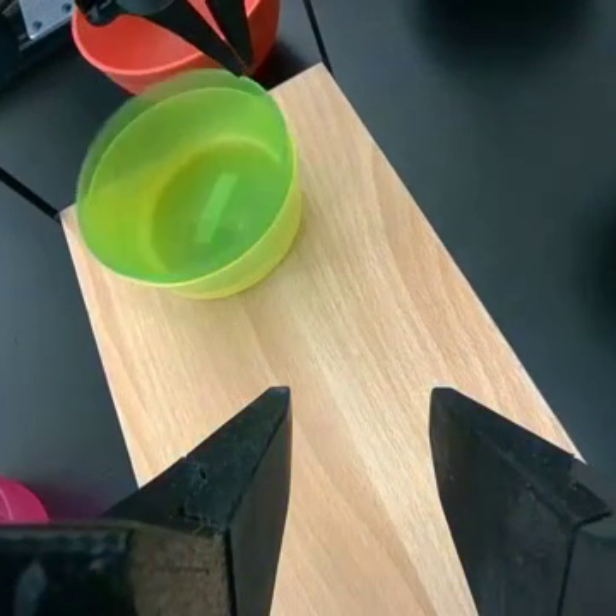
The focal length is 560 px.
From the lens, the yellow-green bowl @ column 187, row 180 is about 33.2 centimetres away.
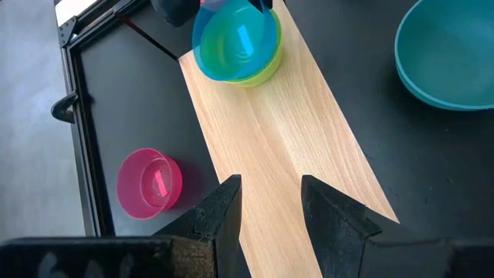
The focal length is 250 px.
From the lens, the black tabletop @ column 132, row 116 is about 51.0 centimetres away.
